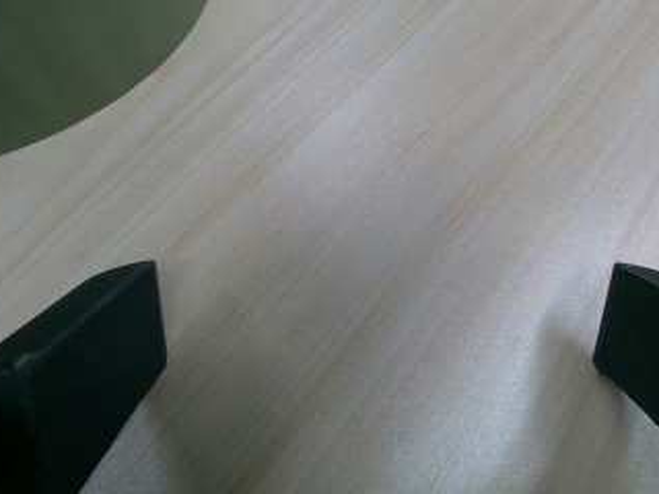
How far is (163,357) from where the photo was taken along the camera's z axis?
9.6 centimetres

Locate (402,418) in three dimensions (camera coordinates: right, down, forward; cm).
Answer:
(1.5, 3.6, 9.3)

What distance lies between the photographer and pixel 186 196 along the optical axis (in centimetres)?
11.8

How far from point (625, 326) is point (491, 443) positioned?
0.114 feet

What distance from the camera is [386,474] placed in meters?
0.088

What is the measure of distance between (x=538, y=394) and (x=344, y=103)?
9.2cm

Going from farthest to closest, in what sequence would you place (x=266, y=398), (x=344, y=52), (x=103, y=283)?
(x=344, y=52) → (x=266, y=398) → (x=103, y=283)

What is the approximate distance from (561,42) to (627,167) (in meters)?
0.050

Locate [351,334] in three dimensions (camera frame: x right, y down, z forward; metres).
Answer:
(0.005, 0.020, 0.101)

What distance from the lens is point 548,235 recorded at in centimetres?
11.1

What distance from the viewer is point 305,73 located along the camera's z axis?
0.137 metres

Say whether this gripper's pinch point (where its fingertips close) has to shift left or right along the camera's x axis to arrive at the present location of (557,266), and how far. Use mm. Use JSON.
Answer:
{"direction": "right", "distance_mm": 43}

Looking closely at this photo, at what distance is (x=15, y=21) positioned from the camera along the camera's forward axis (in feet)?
0.330

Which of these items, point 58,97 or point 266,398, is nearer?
point 266,398

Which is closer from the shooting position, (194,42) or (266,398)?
(266,398)

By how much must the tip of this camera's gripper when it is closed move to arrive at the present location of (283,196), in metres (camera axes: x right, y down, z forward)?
(-0.024, -0.021, 0.005)

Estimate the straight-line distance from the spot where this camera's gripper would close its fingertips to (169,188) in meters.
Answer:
0.060

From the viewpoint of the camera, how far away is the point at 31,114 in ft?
0.390

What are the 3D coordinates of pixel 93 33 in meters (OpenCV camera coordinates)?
(-0.060, -0.054, 0.115)

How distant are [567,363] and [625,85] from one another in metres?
0.091

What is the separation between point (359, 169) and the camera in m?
0.121

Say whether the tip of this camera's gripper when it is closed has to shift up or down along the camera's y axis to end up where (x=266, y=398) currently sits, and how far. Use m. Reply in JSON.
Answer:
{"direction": "down", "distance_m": 0.025}

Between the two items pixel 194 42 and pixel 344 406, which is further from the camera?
pixel 194 42

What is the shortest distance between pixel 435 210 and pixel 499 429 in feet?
0.175

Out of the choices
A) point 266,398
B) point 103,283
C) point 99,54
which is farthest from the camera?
point 99,54

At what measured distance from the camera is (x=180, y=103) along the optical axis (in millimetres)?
133

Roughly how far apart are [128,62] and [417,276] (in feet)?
0.332
